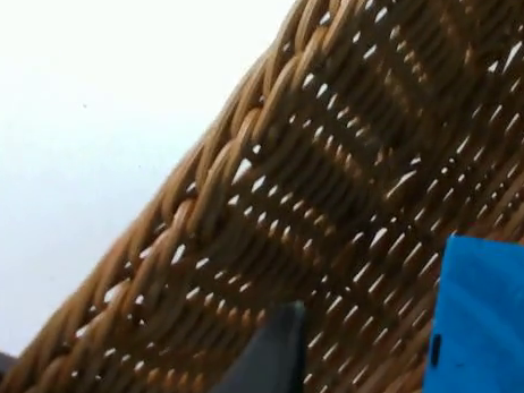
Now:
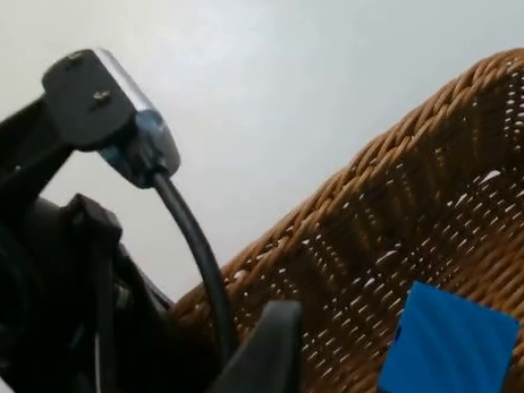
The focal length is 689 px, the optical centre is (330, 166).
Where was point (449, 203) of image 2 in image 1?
[492, 66]
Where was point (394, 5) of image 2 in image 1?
out of view
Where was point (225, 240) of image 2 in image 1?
hidden
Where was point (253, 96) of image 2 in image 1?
out of view
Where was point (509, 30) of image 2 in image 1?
out of view
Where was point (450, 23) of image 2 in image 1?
out of view
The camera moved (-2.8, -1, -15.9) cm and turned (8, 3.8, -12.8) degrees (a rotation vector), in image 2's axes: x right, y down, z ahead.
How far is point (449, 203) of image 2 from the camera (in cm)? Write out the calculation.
In image 1: (492, 66)
Lens distortion: small
Corrected for the turn = (492, 66) rotated by (-8, -3.8, 12.8) degrees = (451, 195)
Parallax in y = 195 − 203 = -8 px, too small to triangulate
Estimated depth ≈ 43.3 cm
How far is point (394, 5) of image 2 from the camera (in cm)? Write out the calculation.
In image 1: out of view, so can't triangulate
Estimated depth ≈ 56.3 cm
